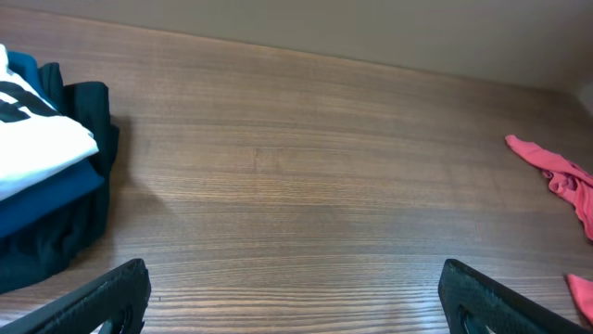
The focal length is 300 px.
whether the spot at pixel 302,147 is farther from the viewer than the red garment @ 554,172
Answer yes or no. No.
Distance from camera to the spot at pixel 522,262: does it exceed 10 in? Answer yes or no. Yes.
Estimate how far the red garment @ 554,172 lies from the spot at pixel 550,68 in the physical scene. 13.0 in.
